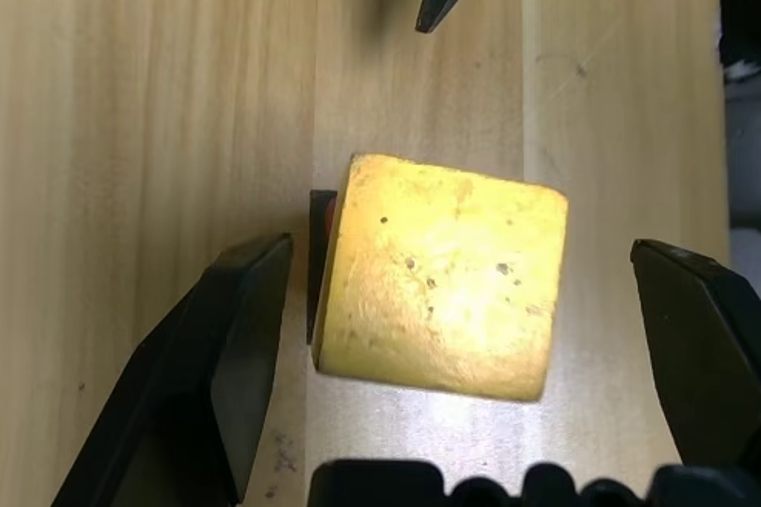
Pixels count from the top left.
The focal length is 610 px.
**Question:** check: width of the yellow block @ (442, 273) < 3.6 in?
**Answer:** yes

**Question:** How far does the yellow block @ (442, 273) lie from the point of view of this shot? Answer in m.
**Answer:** 0.098

